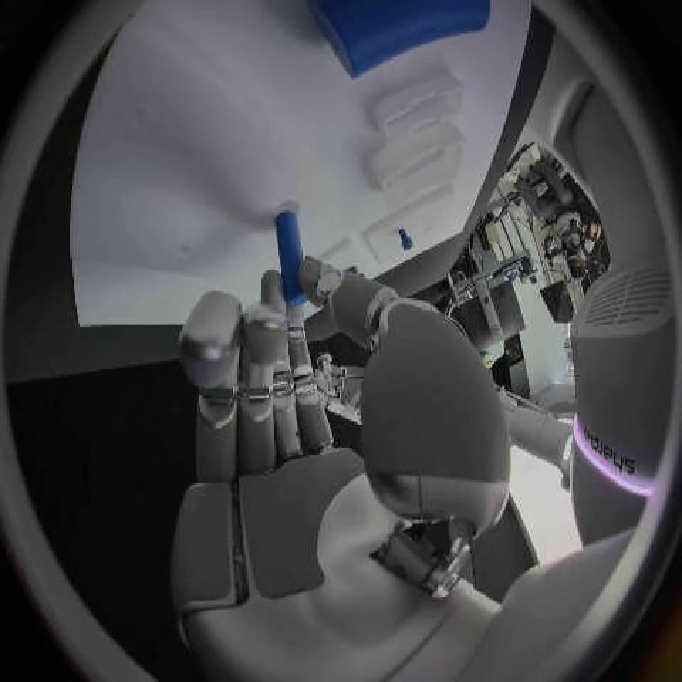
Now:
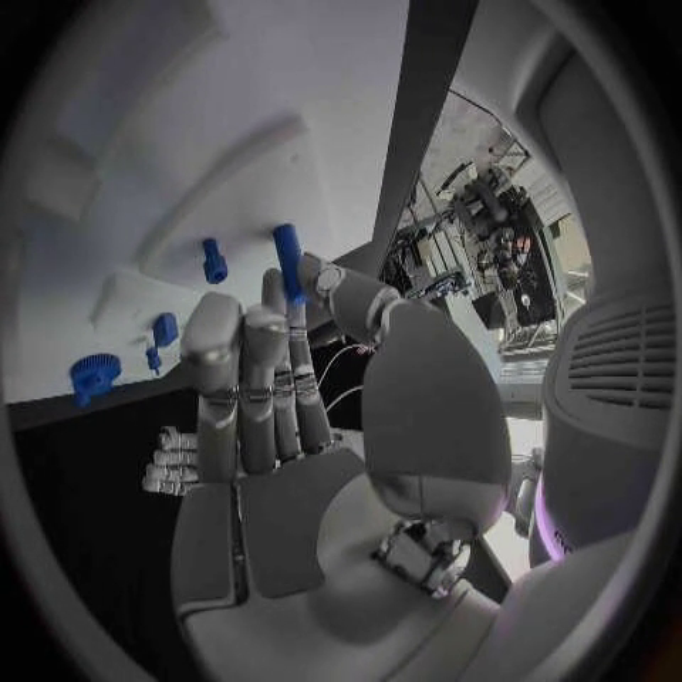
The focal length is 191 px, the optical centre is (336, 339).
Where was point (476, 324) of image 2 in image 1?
[544, 315]
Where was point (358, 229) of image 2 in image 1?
[456, 226]
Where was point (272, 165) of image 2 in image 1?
[437, 201]
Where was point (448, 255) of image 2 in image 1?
[515, 239]
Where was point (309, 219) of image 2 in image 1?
[437, 222]
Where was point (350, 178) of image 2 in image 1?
[460, 203]
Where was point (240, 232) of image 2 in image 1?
[411, 227]
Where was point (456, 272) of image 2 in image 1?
[523, 257]
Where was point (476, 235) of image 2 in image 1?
[543, 218]
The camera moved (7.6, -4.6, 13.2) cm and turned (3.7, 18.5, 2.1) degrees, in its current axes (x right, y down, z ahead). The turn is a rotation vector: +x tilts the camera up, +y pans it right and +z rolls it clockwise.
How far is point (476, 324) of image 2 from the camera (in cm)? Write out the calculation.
Same point in image 1: (544, 315)
Lens distortion: too large to triangulate
Depth by eye ≈ 298.3 cm
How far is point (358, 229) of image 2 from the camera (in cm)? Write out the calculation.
Same point in image 1: (456, 226)
Lens distortion: too large to triangulate
Depth by eye ≈ 18.1 cm
